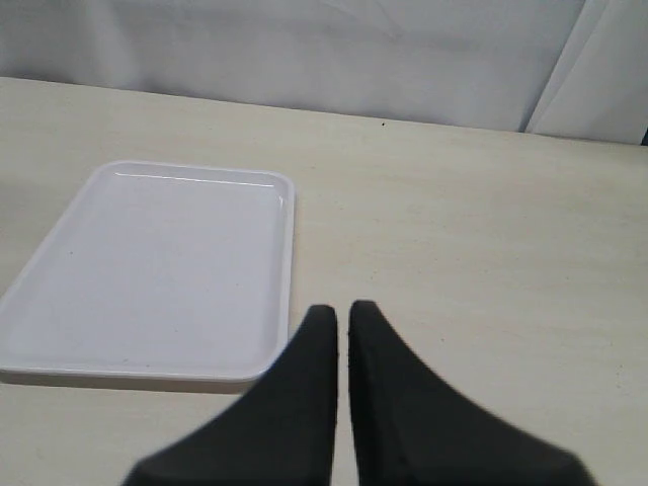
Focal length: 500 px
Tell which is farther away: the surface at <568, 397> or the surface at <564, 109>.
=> the surface at <564, 109>
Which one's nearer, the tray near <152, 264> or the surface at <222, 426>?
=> the surface at <222, 426>
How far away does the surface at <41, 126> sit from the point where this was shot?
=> about 59.6 cm
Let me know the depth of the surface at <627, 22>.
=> about 63.9 cm
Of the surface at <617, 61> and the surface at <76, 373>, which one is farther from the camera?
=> the surface at <617, 61>
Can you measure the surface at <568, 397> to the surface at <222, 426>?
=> about 35.3 cm
